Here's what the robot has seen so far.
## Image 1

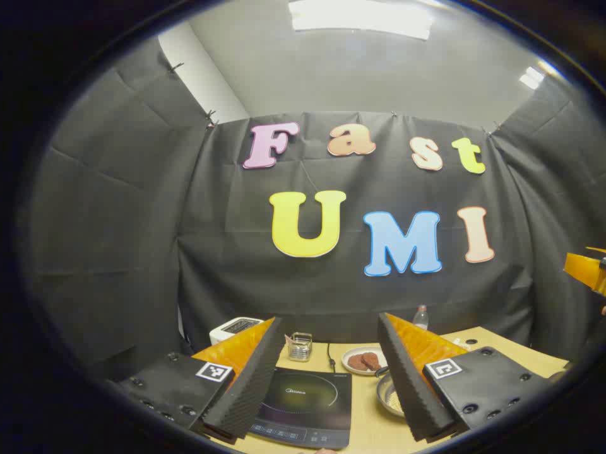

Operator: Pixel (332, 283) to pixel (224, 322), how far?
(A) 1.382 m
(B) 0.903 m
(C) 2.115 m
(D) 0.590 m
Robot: D
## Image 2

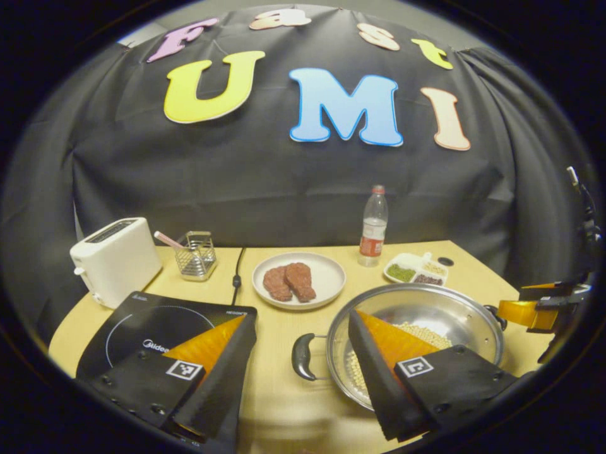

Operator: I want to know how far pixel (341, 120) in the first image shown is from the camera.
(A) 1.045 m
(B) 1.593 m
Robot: A
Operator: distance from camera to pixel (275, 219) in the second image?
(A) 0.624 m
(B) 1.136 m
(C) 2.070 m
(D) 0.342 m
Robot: A
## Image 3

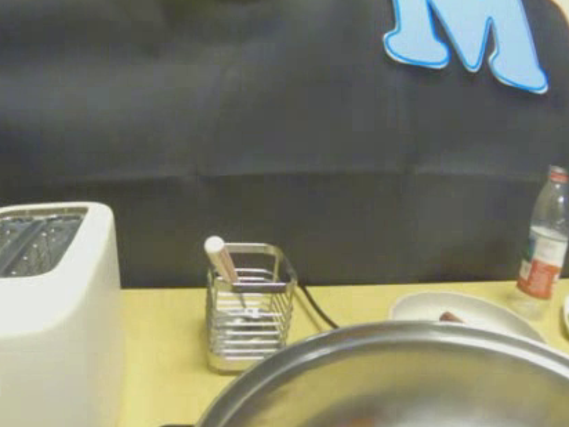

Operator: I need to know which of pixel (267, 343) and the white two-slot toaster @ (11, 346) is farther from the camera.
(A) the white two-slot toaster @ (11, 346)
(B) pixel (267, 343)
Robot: B
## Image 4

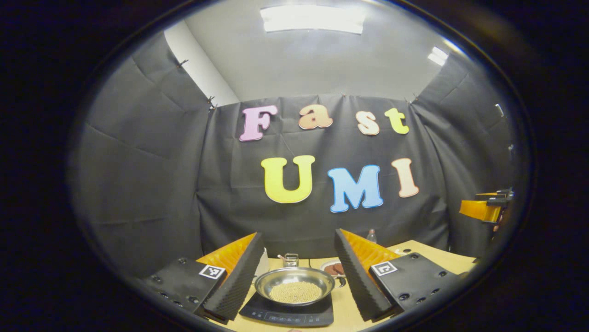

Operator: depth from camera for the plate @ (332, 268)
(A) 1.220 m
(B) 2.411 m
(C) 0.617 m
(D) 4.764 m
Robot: C
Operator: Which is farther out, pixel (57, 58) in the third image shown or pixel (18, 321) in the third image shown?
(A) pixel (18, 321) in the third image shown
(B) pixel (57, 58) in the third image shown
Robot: B
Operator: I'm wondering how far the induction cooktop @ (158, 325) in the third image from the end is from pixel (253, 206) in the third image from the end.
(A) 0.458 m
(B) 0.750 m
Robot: A
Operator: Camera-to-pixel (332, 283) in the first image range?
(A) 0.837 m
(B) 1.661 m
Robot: A
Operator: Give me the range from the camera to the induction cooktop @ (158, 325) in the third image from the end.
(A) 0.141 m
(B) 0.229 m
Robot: B
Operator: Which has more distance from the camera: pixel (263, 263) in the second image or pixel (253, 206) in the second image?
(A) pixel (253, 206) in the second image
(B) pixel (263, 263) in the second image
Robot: A
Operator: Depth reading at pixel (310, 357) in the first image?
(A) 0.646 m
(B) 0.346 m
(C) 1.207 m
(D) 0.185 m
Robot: A
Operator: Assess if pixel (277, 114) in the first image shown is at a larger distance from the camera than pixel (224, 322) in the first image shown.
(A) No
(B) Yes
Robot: B
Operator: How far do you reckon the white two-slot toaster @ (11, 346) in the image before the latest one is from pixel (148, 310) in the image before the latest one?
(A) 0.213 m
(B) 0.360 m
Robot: B
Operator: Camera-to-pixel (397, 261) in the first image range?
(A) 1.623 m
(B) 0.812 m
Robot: B
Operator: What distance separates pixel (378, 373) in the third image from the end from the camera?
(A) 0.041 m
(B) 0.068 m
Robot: B
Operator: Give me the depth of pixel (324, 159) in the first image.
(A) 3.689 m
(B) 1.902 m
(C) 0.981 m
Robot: C
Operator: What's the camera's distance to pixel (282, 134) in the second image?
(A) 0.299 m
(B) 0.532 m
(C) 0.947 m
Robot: B
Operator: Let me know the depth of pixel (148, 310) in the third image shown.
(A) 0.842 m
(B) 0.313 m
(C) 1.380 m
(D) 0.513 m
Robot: D
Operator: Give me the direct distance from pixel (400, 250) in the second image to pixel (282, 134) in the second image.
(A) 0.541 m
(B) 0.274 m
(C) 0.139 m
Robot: A
